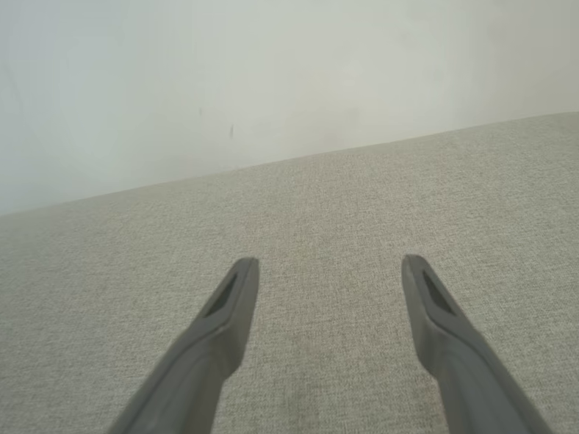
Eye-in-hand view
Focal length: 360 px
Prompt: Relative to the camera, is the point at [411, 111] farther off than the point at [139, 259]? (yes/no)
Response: Yes

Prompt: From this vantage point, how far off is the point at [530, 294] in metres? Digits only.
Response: 0.159

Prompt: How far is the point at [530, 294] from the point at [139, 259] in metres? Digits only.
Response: 0.250

